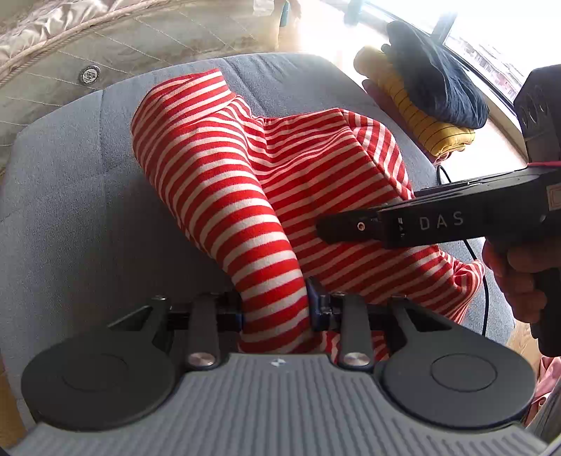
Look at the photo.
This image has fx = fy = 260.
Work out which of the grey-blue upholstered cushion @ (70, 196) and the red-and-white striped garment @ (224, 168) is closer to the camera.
The red-and-white striped garment
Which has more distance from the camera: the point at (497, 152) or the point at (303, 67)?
The point at (497, 152)
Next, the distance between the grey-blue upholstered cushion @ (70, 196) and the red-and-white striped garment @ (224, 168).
7.8 inches
